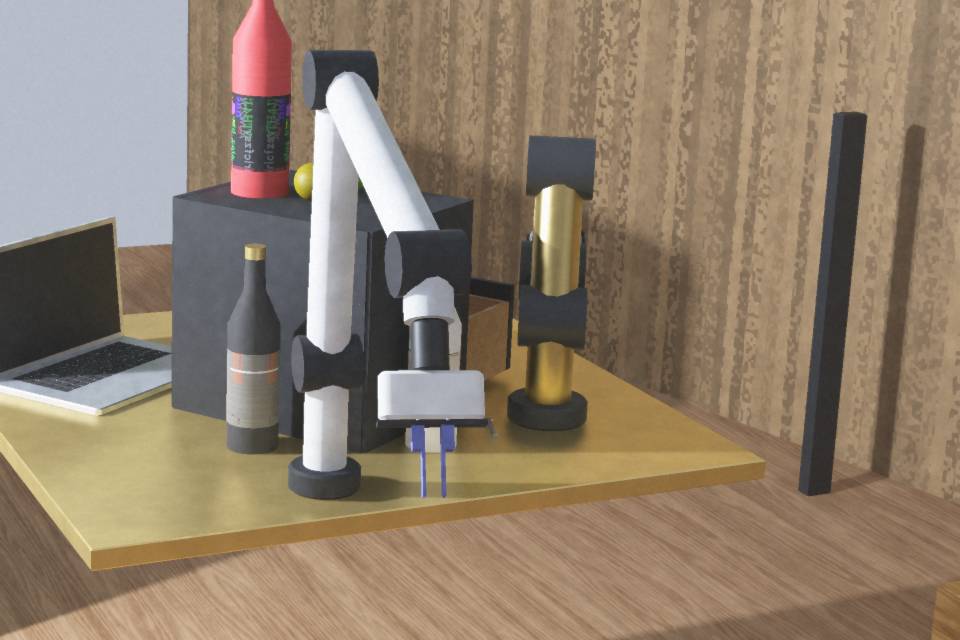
Between the bottle seen at (253, 363) and the laptop seen at (73, 324), what's the distance?
1. 0.34 m 2. 0.56 m 3. 0.21 m
2
The laptop seen at (73, 324) further away than the bottle seen at (253, 363)?
1. No 2. Yes
2
How far would I have to move to get from the spot at pixel (230, 495) to the spot at pixel (103, 291) in a straight line?
1. 1.31 m 2. 0.42 m 3. 0.74 m
3
Compare the depth of the spot at pixel (611, 577) and the spot at pixel (103, 291); which is closer to the camera?
1. the spot at pixel (611, 577) 2. the spot at pixel (103, 291)
2
How far off is the spot at pixel (107, 628) from whoever took this picture?
1. 35.49 m 2. 8.77 m 3. 17.65 m 4. 4.36 m
4
